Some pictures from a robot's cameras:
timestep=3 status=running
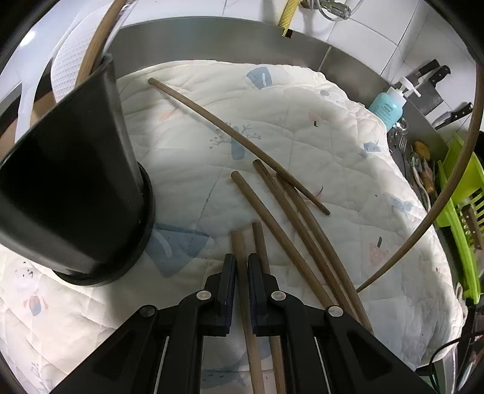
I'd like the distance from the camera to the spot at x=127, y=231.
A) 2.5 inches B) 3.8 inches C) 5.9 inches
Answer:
B
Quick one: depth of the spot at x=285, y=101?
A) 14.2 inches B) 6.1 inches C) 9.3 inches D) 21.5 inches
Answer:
C
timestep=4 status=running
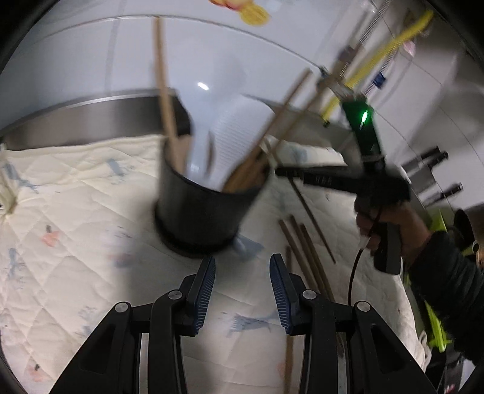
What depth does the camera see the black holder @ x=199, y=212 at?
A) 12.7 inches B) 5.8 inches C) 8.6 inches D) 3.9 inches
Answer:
B
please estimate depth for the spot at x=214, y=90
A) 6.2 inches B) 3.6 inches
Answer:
A
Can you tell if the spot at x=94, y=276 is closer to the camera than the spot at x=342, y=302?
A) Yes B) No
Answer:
A
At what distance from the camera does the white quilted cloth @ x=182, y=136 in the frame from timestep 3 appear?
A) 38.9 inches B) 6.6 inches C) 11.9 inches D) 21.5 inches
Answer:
B
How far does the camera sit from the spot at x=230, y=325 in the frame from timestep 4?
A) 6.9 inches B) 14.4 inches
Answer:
A
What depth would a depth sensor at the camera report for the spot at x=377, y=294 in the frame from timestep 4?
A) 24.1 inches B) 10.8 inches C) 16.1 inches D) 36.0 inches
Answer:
B
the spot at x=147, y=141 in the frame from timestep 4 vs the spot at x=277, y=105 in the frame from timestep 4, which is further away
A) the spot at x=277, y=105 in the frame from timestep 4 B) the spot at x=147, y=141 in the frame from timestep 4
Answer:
A
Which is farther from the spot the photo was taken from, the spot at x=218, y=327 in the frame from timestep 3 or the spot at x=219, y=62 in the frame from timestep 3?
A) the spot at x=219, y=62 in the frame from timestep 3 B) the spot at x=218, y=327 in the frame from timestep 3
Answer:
A
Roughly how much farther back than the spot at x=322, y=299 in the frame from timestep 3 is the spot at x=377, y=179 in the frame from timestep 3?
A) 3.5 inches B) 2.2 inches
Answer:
A
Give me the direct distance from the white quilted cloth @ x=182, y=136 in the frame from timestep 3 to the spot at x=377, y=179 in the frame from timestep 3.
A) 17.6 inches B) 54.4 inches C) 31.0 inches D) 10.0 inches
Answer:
D
